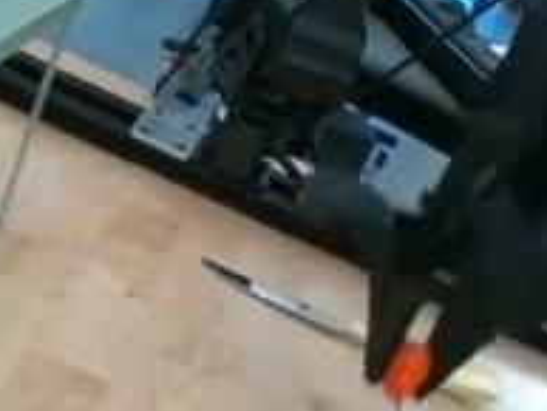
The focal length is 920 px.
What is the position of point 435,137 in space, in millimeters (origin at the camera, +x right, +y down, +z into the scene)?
(183, -75, 1112)

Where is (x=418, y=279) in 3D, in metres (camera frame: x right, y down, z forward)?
(0.070, 0.037, 0.465)

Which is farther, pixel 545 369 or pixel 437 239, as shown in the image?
pixel 545 369

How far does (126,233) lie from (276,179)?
175mm

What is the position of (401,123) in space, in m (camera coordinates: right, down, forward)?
(0.144, -0.092, 1.116)

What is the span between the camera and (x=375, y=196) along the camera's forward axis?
45.1 cm

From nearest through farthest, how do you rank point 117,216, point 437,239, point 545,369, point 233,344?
1. point 437,239
2. point 233,344
3. point 117,216
4. point 545,369

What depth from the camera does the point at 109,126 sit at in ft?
2.381

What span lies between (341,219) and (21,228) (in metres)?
0.220

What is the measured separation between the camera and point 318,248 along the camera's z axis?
28.94 inches

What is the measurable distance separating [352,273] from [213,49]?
0.205 metres

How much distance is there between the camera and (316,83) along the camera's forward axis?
2.276ft

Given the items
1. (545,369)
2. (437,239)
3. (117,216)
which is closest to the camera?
(437,239)

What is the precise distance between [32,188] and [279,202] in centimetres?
20.5

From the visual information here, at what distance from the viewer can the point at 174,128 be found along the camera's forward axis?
76.7cm

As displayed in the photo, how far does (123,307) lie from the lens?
1.746ft

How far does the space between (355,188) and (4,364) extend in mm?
191

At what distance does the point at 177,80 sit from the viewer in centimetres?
86.1

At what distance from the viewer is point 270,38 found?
68.4cm

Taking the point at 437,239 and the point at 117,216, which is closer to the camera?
the point at 437,239

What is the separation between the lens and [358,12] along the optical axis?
688 mm

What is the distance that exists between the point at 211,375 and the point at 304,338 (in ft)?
0.332

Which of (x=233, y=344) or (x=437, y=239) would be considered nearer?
(x=437, y=239)
